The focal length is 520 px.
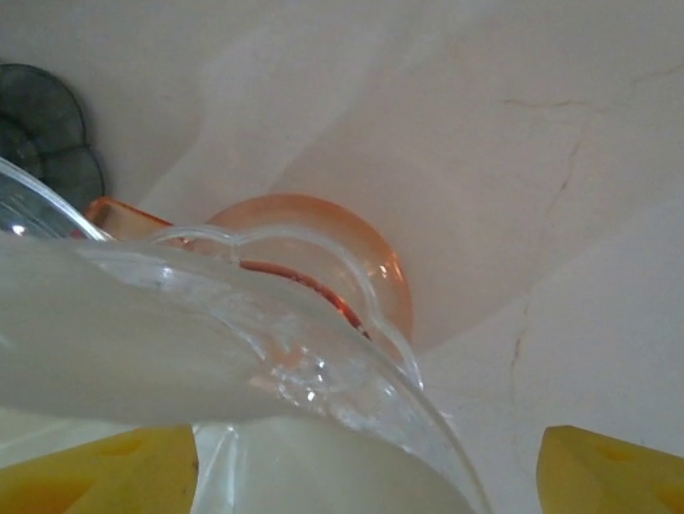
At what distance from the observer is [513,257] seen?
225mm

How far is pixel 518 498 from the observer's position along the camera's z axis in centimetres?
24.3

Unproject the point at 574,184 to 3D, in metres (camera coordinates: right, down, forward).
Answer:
(0.101, -0.032, 0.219)

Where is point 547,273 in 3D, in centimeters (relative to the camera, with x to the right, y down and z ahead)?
(9.1, 0.7, 22.6)

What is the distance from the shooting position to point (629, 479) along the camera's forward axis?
0.068 metres

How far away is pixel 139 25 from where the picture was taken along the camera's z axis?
0.216 meters

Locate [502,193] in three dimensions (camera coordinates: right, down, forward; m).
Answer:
(0.070, -0.028, 0.221)

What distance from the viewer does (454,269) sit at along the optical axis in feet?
0.744

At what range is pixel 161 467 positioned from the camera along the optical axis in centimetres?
8.0

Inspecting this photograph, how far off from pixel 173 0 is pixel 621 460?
0.735 ft

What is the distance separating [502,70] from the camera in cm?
21.3

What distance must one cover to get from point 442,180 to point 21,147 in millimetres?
176

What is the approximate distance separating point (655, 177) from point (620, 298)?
0.055 metres

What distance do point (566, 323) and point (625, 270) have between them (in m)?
0.035

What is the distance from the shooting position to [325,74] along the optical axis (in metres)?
0.216

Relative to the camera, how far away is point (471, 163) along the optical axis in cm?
22.0

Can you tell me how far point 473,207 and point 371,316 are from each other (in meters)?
0.065

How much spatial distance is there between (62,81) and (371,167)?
13.5cm
